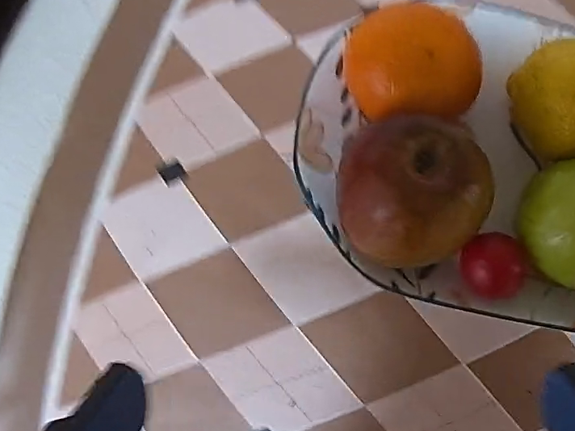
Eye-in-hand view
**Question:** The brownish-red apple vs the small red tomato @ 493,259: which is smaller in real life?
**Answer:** The small red tomato.

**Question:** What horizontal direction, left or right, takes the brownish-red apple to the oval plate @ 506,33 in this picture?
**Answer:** Right.

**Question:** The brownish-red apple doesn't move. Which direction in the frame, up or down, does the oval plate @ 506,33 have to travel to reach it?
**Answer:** Down.

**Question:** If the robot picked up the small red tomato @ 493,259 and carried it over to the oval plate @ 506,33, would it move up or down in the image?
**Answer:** Up.

